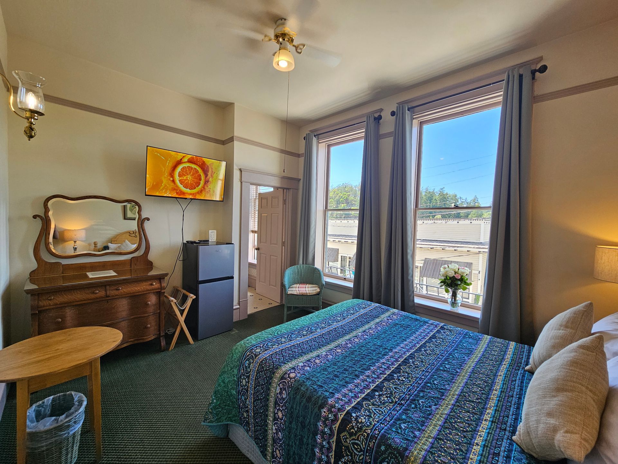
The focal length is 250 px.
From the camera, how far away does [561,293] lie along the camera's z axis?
86.5 inches

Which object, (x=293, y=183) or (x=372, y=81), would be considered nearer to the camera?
(x=372, y=81)

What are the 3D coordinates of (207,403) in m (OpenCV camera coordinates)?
(-0.82, 1.39, 2.07)

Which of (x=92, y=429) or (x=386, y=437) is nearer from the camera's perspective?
(x=386, y=437)

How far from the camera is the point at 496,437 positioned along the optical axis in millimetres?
1025

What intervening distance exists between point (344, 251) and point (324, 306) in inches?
37.1

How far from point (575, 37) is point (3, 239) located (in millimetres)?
5058

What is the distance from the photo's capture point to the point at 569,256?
7.13 ft

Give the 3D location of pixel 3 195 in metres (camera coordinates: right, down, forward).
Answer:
(-2.56, -0.31, 2.13)

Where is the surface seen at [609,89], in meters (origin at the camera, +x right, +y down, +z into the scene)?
(2.38, -1.13, 2.02)

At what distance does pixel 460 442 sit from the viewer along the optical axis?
100 centimetres

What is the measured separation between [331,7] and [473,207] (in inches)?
90.8

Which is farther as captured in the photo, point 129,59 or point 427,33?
point 129,59

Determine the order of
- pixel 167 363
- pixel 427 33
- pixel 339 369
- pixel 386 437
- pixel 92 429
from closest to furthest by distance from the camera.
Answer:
pixel 386 437 → pixel 339 369 → pixel 92 429 → pixel 427 33 → pixel 167 363

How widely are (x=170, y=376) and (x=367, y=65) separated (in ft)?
11.9

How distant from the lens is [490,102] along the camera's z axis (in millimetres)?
2652

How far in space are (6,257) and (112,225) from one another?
32.6 inches

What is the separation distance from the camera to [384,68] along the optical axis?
8.87ft

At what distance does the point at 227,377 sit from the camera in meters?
1.64

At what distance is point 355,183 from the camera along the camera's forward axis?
386 centimetres

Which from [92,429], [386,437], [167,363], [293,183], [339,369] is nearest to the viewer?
[386,437]

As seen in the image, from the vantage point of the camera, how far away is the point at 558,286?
7.25 feet

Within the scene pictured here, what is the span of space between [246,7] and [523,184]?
9.07 ft
